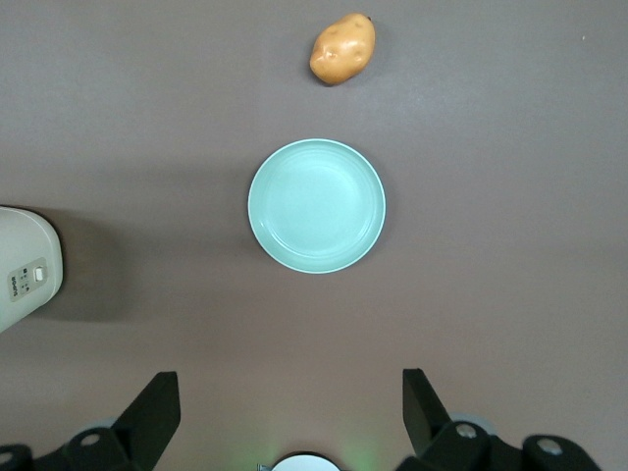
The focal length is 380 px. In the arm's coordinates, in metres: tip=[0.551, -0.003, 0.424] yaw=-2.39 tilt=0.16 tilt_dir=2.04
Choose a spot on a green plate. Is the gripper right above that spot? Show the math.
Green plate: at (317, 200)
Where the gripper would land: (324, 194)
Gap right in the picture: about -0.011 m
Gap up in the picture: about -0.009 m
Picture right, in the arm's axes = (cos(yaw), sin(yaw)) = (cos(-2.39), sin(-2.39)) = (-0.731, -0.683)
Picture up, in the arm's axes = (-sin(yaw), cos(yaw)) = (0.683, -0.731)
Move = gap right * picture right + gap up * picture up = -0.011 * (-0.731, -0.683) + (-0.009) * (0.683, -0.731) = (0.002, 0.014) m
Target = tip + move = (0.551, -0.003) + (0.002, 0.014) = (0.553, 0.011) m
Distance to move = sqrt(0.002^2 + 0.014^2) = 0.014 m
Lined up (within 0.02 m)? 0.014 < 0.02, so yes
